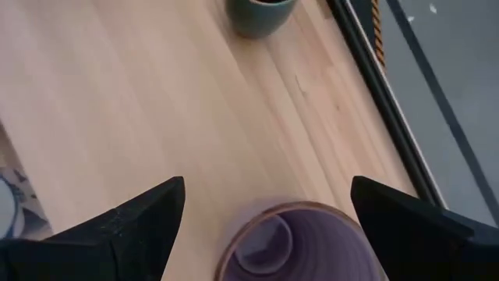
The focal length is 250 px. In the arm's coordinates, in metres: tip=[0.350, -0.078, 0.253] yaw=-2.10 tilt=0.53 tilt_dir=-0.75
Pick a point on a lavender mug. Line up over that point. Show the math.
Lavender mug: pixel (290, 241)
Spot straight below the gripper: (243, 184)
Gap right in the image ≈ 0.041 m
Gap up in the image ≈ -0.048 m
Image right, in the arm's axes = (cos(yaw), sin(yaw)) = (cos(-2.10), sin(-2.10)) = (-0.505, -0.863)
Image up, in the arm's axes = (-sin(yaw), cos(yaw)) = (0.863, -0.505)
Move = gap right · image right + gap up · image up = 0.041 · (-0.505, -0.863) + (-0.048) · (0.863, -0.505) = (-0.062, -0.011) m
Goal = tip + move = (0.350, -0.078) + (-0.062, -0.011) = (0.288, -0.089) m
Distance to move = √((-0.062)² + (-0.011)²) = 0.063 m
Lined up before the move (within 0.02 m)? 0.063 ≥ 0.02, so no
